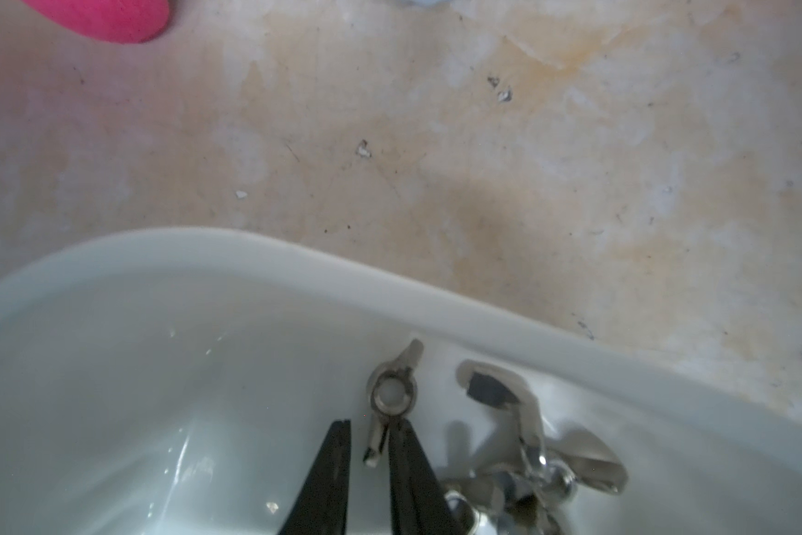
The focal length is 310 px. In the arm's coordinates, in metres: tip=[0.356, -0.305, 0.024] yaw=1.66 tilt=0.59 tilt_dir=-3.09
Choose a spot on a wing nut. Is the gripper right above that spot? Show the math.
Wing nut: at (389, 395)
Where the gripper would land: (378, 434)
Gap right in the image ≈ 0.004 m
Gap up in the image ≈ 0.009 m
Image right, in the arm's axes = (cos(yaw), sin(yaw)) = (cos(1.66), sin(1.66)) = (-0.089, 0.996)
Image up, in the arm's axes = (-sin(yaw), cos(yaw)) = (-0.996, -0.089)
Move = gap right × image right + gap up × image up = 0.004 × (-0.089, 0.996) + 0.009 × (-0.996, -0.089) = (-0.009, 0.003) m
Goal = tip + move = (0.356, -0.305) + (-0.009, 0.003) = (0.347, -0.302) m
Length of the move = √((-0.009)² + 0.003²) = 0.009 m
Lined up (within 0.02 m)? 0.009 < 0.02, so yes
